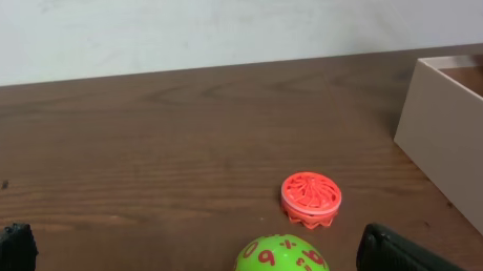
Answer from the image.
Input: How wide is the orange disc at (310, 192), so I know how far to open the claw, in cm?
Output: Approx. 4.9 cm.
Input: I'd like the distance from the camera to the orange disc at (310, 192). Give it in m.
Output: Approx. 0.304 m.
